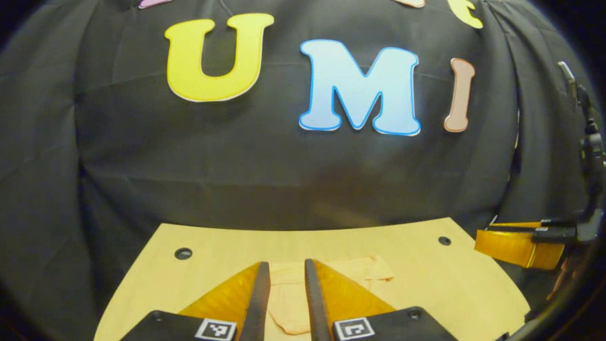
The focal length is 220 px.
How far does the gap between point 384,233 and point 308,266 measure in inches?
27.35

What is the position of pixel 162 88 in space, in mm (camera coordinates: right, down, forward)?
(-467, -317, 563)

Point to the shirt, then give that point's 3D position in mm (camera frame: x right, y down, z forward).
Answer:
(287, 307), at (-28, 362, 407)

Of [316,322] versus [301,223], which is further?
[301,223]

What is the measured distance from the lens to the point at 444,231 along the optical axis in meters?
0.717

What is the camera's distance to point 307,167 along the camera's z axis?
68.0 centimetres

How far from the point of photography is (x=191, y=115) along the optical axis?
23.60 inches

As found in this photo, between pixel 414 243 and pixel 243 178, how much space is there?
0.650 m

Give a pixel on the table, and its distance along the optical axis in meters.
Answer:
(449, 280), 0.460 meters

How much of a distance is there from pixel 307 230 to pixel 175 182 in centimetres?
50.5

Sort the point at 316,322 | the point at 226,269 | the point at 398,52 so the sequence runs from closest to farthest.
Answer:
the point at 316,322
the point at 226,269
the point at 398,52

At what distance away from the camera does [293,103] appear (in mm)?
635

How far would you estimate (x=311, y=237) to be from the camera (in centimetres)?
70.8

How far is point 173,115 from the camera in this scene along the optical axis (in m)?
0.590

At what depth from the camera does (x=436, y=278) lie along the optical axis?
0.482m

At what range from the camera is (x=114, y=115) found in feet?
1.803

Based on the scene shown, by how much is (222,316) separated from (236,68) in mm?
709

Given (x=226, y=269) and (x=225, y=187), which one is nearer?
(x=226, y=269)

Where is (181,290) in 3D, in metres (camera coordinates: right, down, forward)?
(-0.306, 0.357, 0.412)
